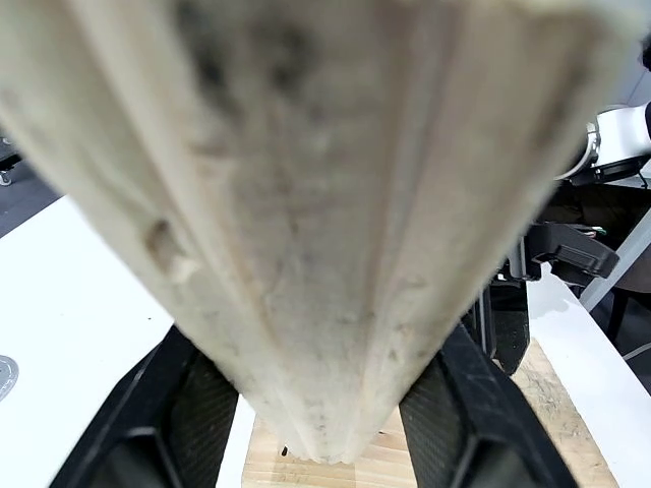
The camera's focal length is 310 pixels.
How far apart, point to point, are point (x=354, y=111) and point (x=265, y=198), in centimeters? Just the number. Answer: 1.5
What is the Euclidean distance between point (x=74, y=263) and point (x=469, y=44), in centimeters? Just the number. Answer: 38.9
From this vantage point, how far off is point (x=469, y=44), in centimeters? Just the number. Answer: 3.1
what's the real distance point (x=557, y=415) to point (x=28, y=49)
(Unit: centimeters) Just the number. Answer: 33.9
